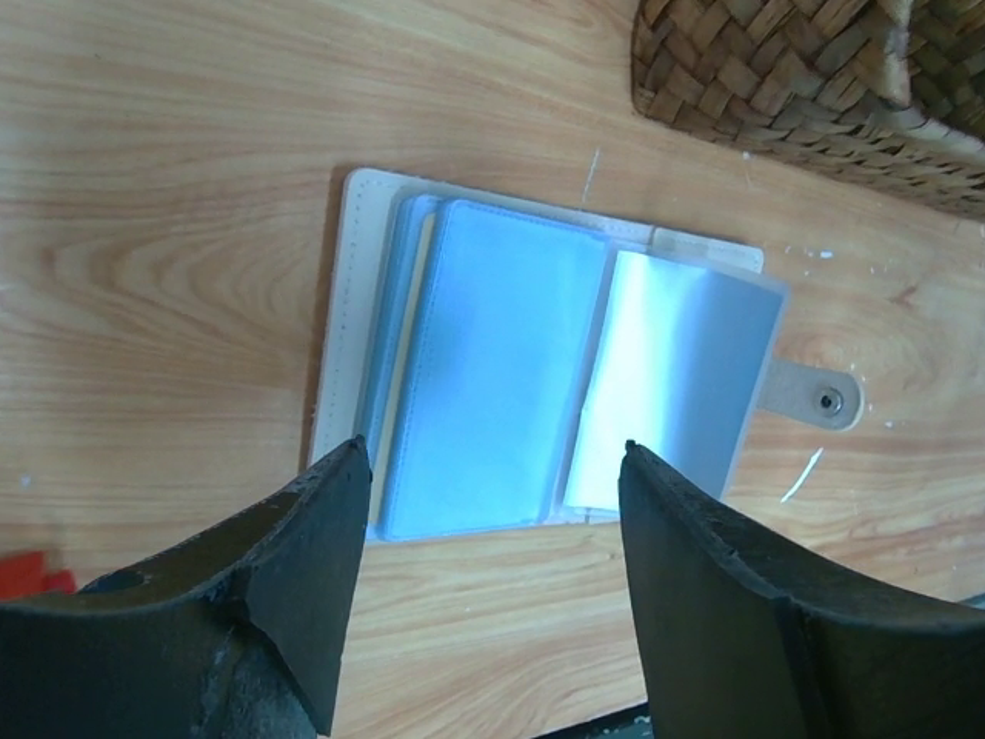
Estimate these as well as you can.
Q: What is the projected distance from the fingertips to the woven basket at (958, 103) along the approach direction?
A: 0.129 m
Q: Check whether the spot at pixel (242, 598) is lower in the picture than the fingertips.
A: yes
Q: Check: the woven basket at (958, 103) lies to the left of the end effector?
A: no
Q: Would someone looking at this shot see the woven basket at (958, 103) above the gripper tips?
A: yes
